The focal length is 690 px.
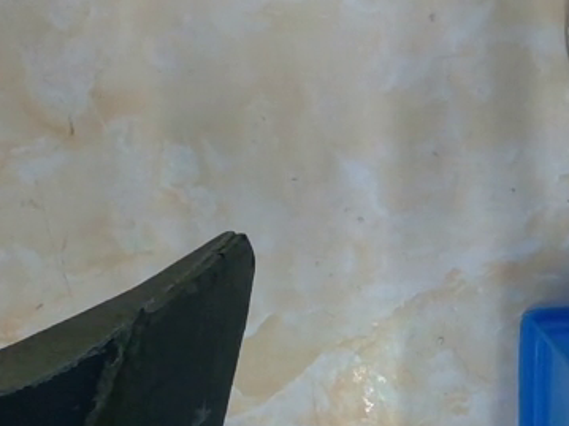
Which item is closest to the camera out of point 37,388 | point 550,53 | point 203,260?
point 37,388

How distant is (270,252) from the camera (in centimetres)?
26.6

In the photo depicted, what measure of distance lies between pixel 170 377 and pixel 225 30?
0.569 feet

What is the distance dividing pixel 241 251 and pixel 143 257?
0.133 metres

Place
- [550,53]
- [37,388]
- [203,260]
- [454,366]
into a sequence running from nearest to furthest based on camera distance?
1. [37,388]
2. [203,260]
3. [550,53]
4. [454,366]

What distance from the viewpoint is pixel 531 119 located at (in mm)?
249

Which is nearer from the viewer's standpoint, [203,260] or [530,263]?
[203,260]

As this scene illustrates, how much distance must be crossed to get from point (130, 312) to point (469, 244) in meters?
0.180

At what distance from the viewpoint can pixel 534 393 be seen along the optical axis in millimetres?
247

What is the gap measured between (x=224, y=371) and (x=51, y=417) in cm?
6.2

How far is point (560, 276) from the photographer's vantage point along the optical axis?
257 mm

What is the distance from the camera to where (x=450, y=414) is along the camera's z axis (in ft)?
0.883

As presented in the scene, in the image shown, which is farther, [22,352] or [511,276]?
[511,276]

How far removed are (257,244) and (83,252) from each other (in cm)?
6.3

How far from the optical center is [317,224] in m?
0.263

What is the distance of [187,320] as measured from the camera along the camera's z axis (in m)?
0.114

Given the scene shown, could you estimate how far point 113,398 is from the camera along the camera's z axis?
8.9 centimetres

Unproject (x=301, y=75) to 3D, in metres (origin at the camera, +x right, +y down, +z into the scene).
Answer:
(0.007, -0.051, 0.255)

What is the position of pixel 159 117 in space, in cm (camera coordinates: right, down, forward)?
(-4.4, -3.5, 26.2)

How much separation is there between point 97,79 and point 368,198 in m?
0.108

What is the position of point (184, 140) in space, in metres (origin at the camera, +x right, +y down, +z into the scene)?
(-0.035, -0.027, 0.263)

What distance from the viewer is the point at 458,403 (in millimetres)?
268
